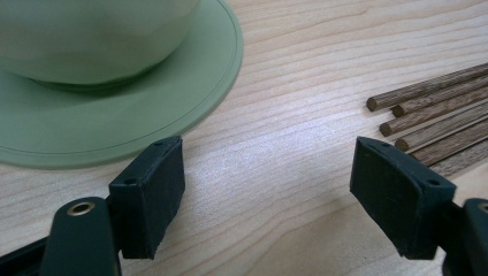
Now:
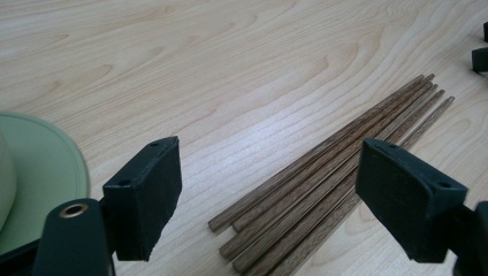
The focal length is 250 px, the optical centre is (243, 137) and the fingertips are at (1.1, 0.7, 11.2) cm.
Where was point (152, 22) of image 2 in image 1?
out of view
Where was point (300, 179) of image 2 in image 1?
[475, 86]
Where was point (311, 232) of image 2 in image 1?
out of view
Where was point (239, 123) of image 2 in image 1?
[393, 28]
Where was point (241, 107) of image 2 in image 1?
[394, 14]
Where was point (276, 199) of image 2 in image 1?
[448, 96]
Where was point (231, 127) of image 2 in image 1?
[385, 29]
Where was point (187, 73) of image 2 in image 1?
out of view
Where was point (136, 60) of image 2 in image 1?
out of view
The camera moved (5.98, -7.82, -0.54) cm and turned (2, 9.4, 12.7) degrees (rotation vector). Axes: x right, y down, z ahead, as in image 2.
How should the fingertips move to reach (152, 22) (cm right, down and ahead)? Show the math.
In image 1: out of view, so can't triangulate
Estimated depth ≈ 26.2 cm
Right of the camera ≈ -9.6 cm
Down from the camera ≈ -12.2 cm
From the fingertips = (right, down, depth) - fingertips = (-9.6, -12.2, 26.2) - (1.1, 0.7, 11.2) = (-10.7, -12.9, 15.0) cm
Would closing now pinch that exact spot? no
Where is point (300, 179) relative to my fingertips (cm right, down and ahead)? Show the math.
In image 1: (475, 86)
Lens distortion: small
Without the rotation = (475, 86) rotated by (-2, -9.4, -12.7) degrees = (394, 61)
Parallax in y = 61 - 179 = -118 px
Pixels from centre = 61 - 137 = -76 px
Depth = (focal length × move down - pixels from centre × move ahead) / parallax = (250 × (-7.82) - (-76) × (-0.54)) / (-118) = (-1955 - 41.04) / (-118) = -1996.04 / (-118) = 16.9 cm
Right of the camera = (x - centre x) × depth / focal length = (300 - 243) × 16.9 / 250 = 3.9 cm
Down from the camera = (y - centre y) × depth / focal length = (179 - 137) × 16.9 / 250 = 2.8 cm
From the fingertips = (right, down, depth) - fingertips = (3.9, 2.8, 16.9) - (1.1, 0.7, 11.2) = (2.8, 2.1, 5.7) cm
Would closing now pinch that exact spot? no
